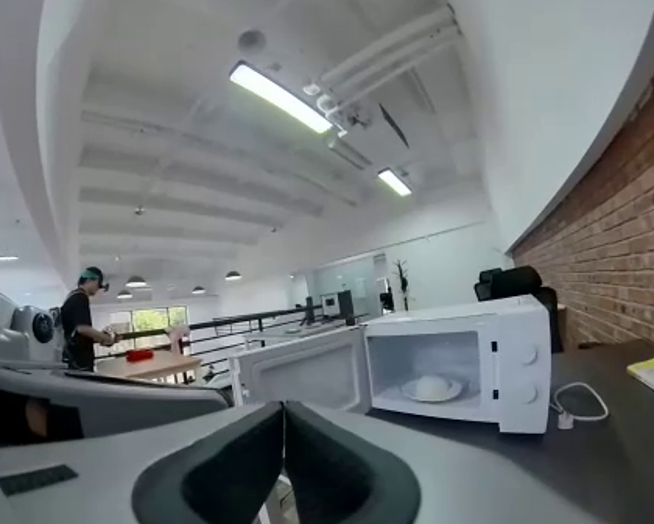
**Question:** camera to the spot at (x=231, y=166) longer than camera to the spot at (x=324, y=315)? (Y/N)
**Answer:** N

**Question:** camera to the spot at (x=111, y=398) longer than camera to the spot at (x=410, y=206)? (Y/N)
**Answer:** N

**Question:** camera to the spot at (x=390, y=212) longer than camera to the spot at (x=433, y=88)? (Y/N)
**Answer:** Y

**Question:** Is the spot at (x=301, y=289) at less than 40 feet from the camera? (Y/N)
**Answer:** Y

